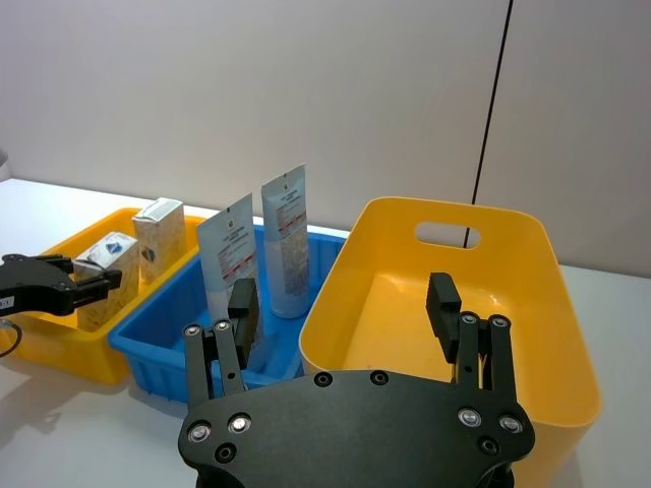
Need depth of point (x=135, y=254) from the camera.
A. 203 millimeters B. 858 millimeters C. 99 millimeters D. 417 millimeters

D

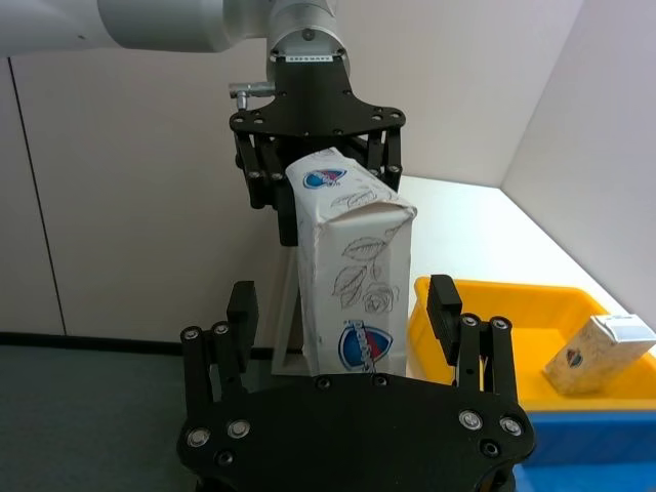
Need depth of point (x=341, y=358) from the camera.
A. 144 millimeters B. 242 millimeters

A

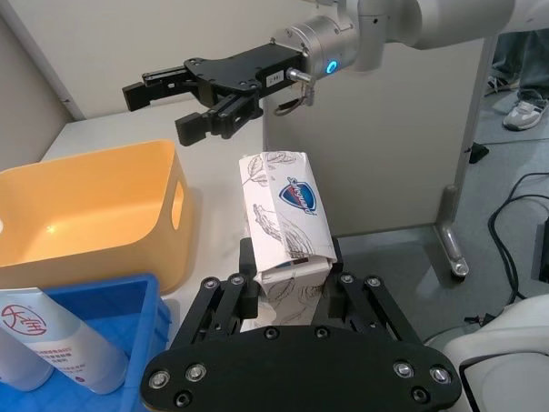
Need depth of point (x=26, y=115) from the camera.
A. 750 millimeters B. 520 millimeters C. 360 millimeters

A

